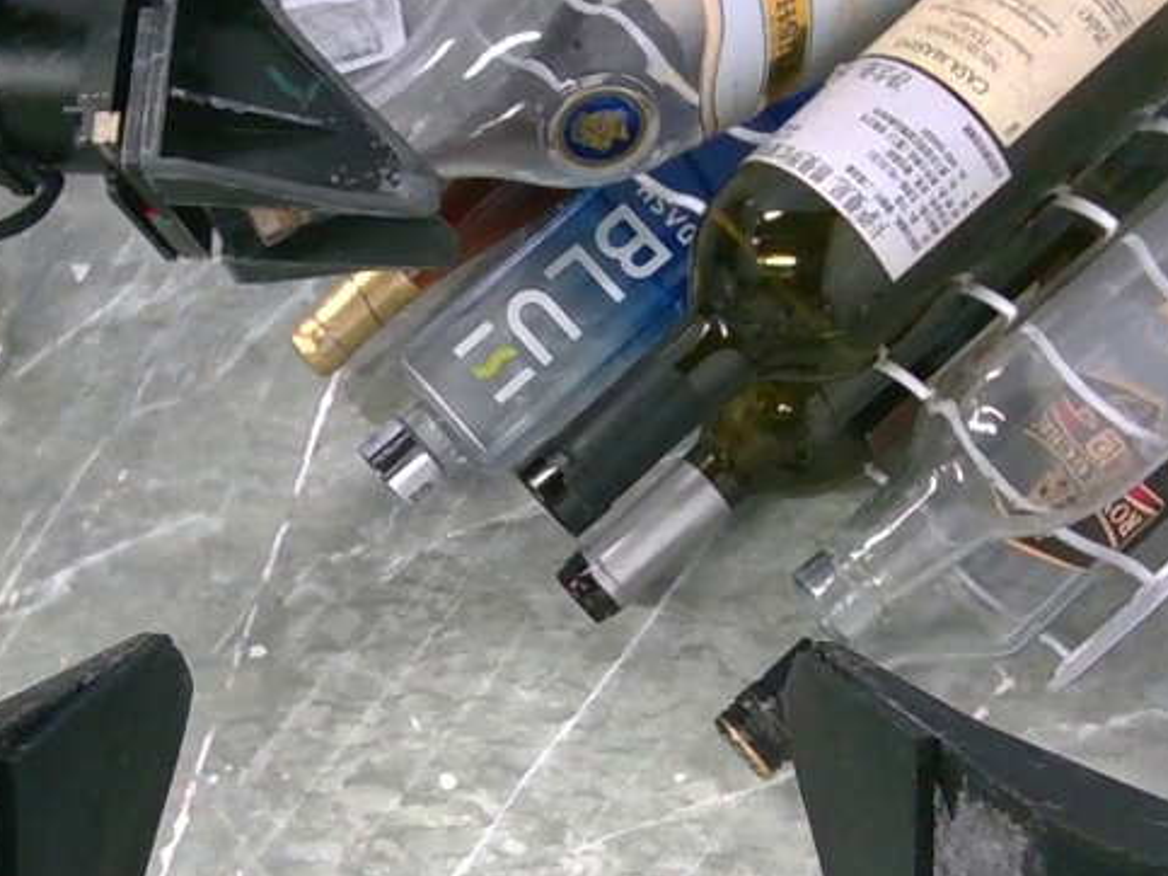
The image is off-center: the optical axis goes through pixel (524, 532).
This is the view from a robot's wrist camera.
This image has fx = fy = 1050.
What is the position of the paper label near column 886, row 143 in cm, measured from the camera along the axes x right, y up, z backward?
=> (10.1, 10.8, -29.1)
What is the position of the green wine bottle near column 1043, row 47 expressed in the camera frame? Axes: x right, y up, z backward. Answer in cm.
=> (14.5, 13.5, -29.0)
